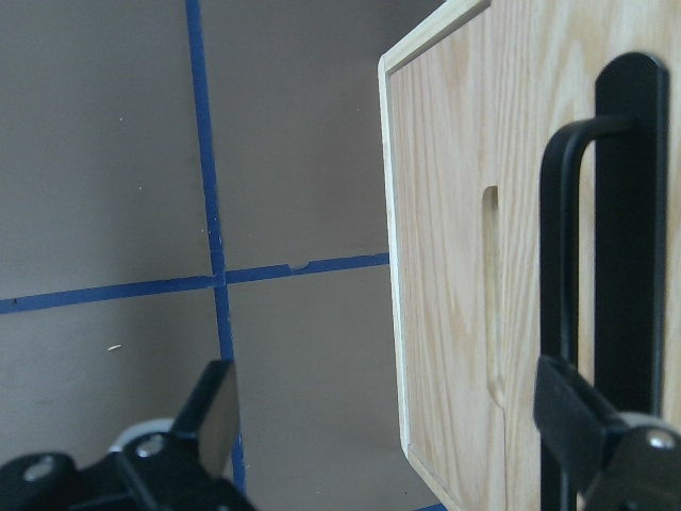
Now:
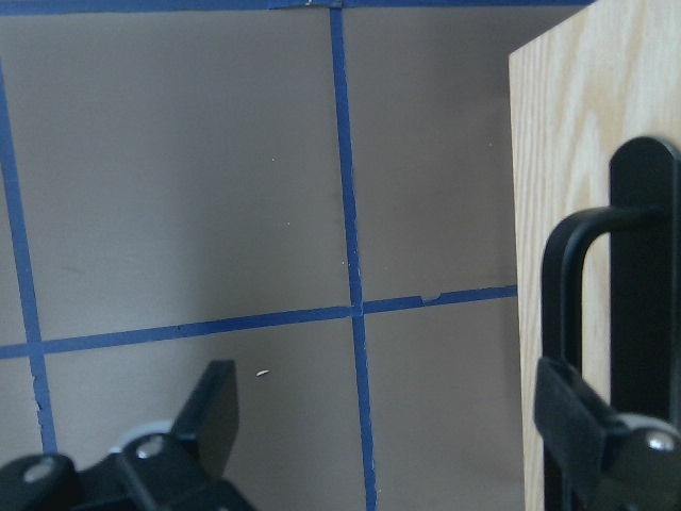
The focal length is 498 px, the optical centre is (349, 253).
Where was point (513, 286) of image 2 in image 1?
[384, 254]
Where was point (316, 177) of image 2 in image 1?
[170, 138]
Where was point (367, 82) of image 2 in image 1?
[224, 38]
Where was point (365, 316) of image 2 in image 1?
[228, 286]
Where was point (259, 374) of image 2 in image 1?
[110, 349]
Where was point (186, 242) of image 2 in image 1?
[21, 206]
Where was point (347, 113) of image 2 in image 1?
[203, 70]
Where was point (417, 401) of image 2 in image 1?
[287, 373]
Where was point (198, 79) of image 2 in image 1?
[29, 26]
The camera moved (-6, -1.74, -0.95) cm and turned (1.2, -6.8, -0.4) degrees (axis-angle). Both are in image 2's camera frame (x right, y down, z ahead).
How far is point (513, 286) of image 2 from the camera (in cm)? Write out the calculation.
Match in image 1: (384, 254)
Lens distortion: small
Corrected for the turn = (384, 254) rotated by (-1.2, 6.8, 0.4) degrees = (444, 265)
Shift in x = 444 - 513 = -69 px
Pixels from centre = 444 - 349 = 95 px
Depth = (focal length * move right - pixels from centre * move ahead) / shift = (498 * (-6) - 95 * (-0.95)) / (-69) = (-2988 - (-90.25)) / (-69) = -2897.75 / (-69) = 42.0 cm
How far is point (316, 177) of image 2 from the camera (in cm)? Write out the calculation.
Match in image 1: (170, 138)
Lens distortion: small
Corrected for the turn = (170, 138) rotated by (-1.2, 6.8, 0.4) degrees = (236, 152)
Shift in x = 236 - 316 = -80 px
Pixels from centre = 236 - 349 = -113 px
Depth = (focal length * move right - pixels from centre * move ahead) / shift = (498 * (-6) - (-113) * (-0.95)) / (-80) = (-2988 - 107.35) / (-80) = -3095.35 / (-80) = 38.7 cm
